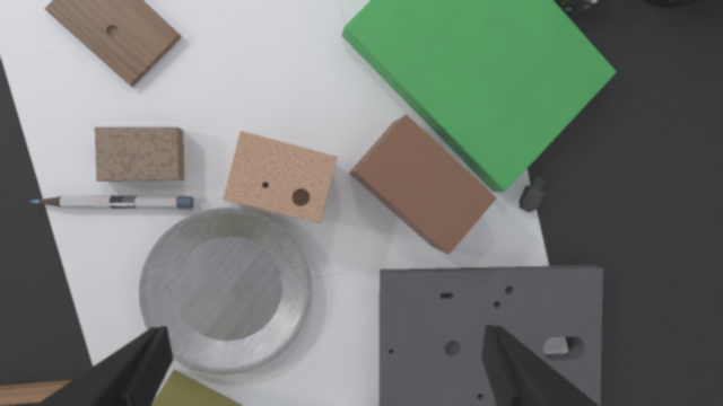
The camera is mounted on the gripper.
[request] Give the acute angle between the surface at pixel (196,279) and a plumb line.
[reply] 90°
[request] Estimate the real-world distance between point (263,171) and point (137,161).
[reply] 10 cm
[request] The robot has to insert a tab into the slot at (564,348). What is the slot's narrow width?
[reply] 2 cm
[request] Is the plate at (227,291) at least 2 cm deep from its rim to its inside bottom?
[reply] no
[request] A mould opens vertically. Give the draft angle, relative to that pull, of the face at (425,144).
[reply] 90°
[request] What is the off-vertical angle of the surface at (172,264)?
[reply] 64°
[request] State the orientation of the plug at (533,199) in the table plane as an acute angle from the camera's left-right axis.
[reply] 65°
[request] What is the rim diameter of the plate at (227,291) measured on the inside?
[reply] 13 cm
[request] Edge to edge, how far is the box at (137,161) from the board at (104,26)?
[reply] 3 cm
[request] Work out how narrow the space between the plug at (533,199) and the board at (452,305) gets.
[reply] 5 cm
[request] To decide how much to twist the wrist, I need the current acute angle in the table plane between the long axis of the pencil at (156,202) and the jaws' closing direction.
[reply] 1°
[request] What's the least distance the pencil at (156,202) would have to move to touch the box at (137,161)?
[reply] 1 cm
